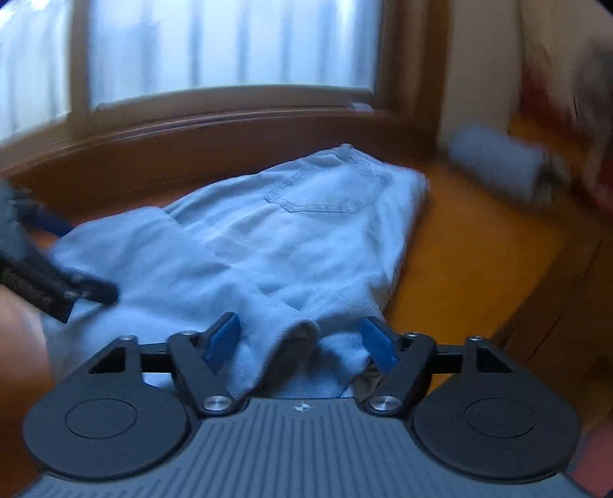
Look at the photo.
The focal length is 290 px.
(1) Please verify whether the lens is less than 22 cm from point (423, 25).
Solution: no
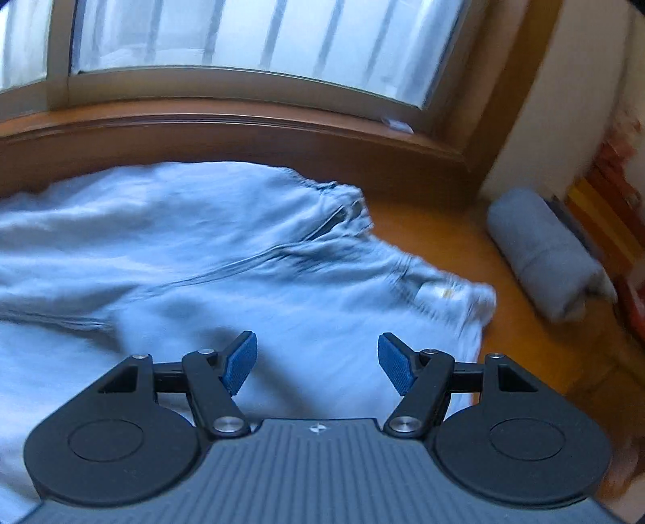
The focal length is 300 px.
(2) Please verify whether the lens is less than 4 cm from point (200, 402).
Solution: no
